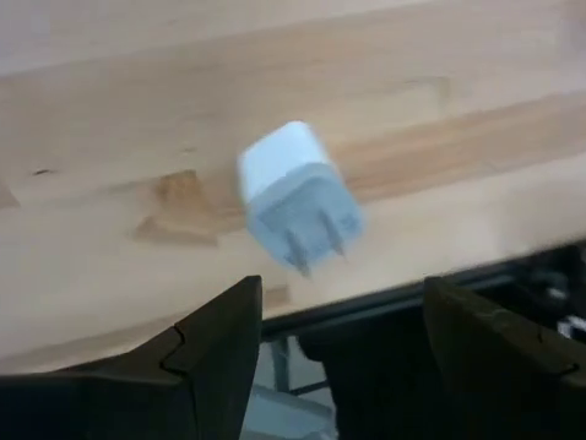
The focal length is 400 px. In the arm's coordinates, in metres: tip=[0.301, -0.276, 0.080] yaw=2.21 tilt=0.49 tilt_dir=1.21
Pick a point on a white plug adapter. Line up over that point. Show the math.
White plug adapter: pixel (296, 195)
Where the gripper would land: (318, 232)
Offset right in the picture ~ -0.005 m
Offset up in the picture ~ 0.013 m
Picture right, in the arm's axes = (cos(yaw), sin(yaw)) = (cos(2.21), sin(2.21)) = (-0.597, 0.803)
Picture up, in the arm's axes = (-sin(yaw), cos(yaw)) = (-0.803, -0.597)
Move = offset right * picture right + offset up * picture up = -0.005 * (-0.597, 0.803) + 0.013 * (-0.803, -0.597) = (-0.007, -0.012) m
Goal = tip + move = (0.301, -0.276) + (-0.007, -0.012) = (0.294, -0.288) m
Length of the move = sqrt((-0.007)**2 + (-0.012)**2) = 0.014 m
Lined up before moving (within 0.02 m)? 0.014 < 0.02, so yes
